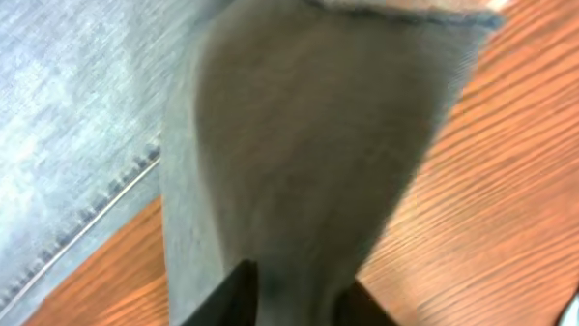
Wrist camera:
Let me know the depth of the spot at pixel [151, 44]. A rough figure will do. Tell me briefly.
The z-distance from the camera to the spot at pixel [151, 44] is 0.17 metres.
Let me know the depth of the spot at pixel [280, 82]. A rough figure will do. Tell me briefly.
The z-distance from the camera to the spot at pixel [280, 82] is 0.16 metres.
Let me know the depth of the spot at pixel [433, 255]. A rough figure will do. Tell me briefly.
The z-distance from the camera to the spot at pixel [433, 255] is 0.25 metres.
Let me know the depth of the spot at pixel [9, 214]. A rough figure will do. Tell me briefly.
The z-distance from the camera to the spot at pixel [9, 214] is 0.21 metres.
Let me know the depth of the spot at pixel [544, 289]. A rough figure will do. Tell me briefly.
The z-distance from the camera to the spot at pixel [544, 289] is 0.28 metres.
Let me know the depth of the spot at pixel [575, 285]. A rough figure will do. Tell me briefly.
The z-distance from the camera to the spot at pixel [575, 285] is 0.28 metres.
